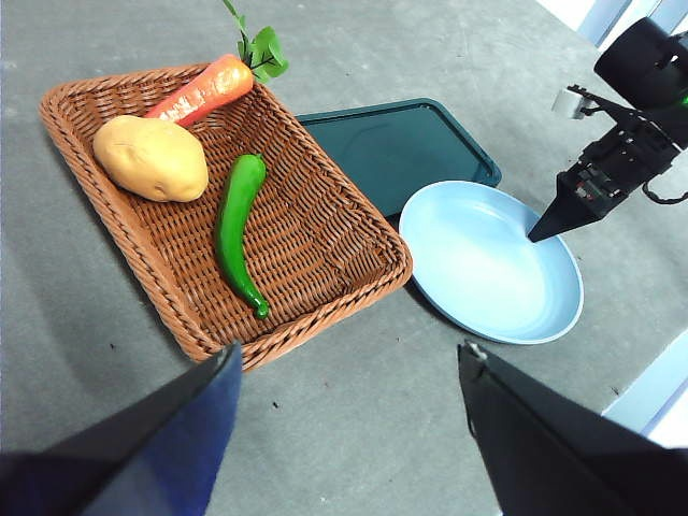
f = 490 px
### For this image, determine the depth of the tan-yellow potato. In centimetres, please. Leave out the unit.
37.5

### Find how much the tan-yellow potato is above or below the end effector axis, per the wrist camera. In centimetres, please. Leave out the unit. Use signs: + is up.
1.1

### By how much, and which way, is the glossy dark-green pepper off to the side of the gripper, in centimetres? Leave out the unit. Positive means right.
-9.4

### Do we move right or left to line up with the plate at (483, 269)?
right

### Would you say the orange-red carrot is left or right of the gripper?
left

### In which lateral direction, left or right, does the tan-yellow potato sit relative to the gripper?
left

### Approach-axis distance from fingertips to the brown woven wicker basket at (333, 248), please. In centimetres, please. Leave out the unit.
29.7

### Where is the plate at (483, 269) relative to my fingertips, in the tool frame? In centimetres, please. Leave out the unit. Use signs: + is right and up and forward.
[13.6, -11.5, 35.4]

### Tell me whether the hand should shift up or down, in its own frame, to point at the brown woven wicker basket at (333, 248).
down

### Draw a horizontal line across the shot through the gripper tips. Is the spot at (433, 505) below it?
yes

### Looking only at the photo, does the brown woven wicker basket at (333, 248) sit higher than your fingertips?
yes

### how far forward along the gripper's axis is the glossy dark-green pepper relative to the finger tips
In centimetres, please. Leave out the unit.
26.9

